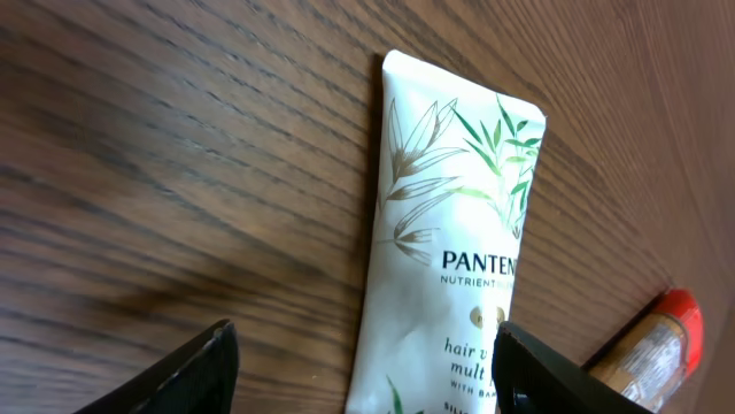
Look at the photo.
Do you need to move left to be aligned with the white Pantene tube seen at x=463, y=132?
No
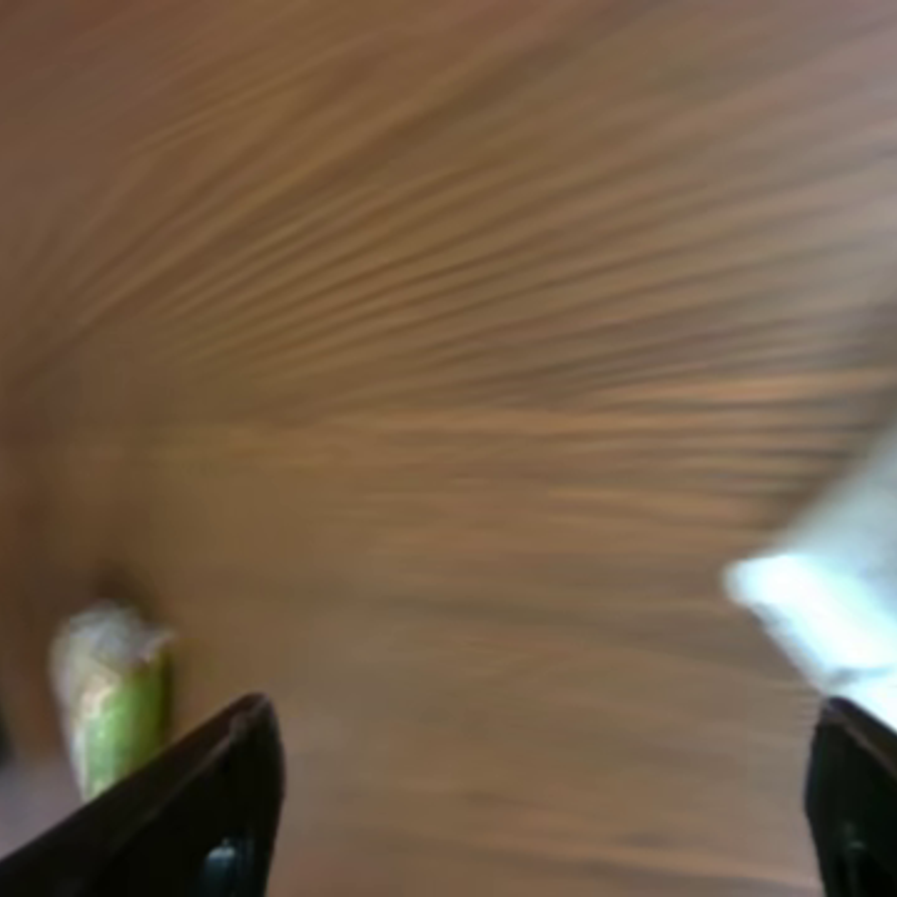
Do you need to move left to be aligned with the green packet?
Yes
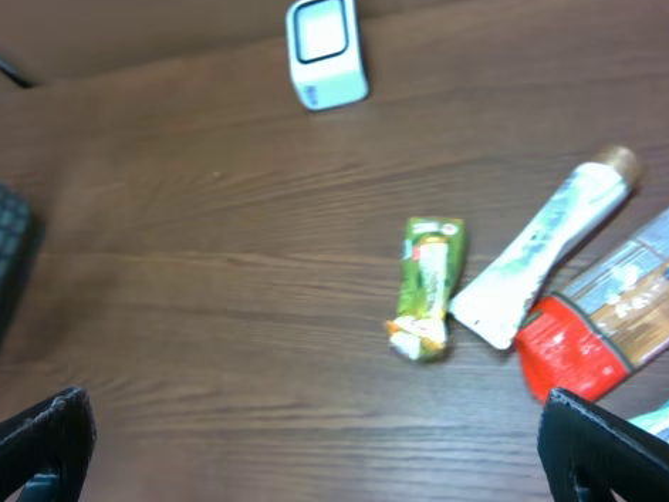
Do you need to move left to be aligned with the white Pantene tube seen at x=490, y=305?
No
